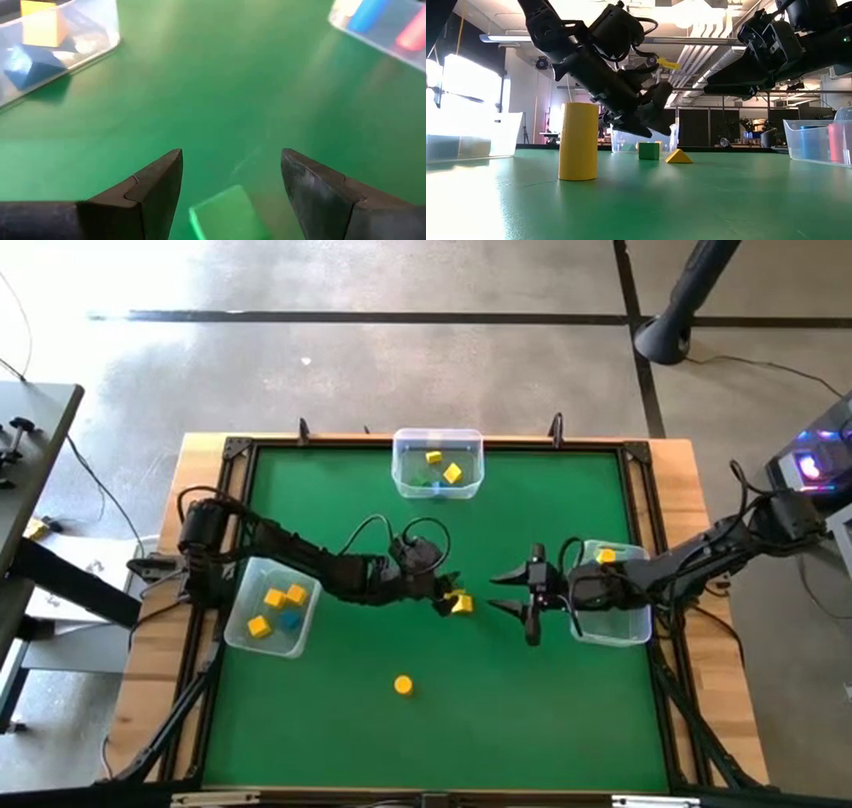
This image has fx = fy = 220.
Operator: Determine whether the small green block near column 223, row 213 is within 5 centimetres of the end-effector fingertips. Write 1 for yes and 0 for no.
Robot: 1
